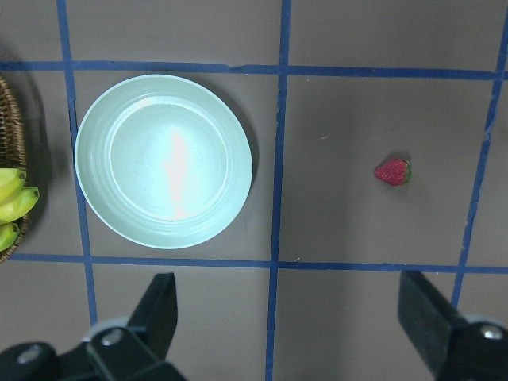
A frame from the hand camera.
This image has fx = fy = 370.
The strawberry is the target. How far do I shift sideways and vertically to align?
131 millimetres right, 5 millimetres up
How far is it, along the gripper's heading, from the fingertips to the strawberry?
~262 millimetres
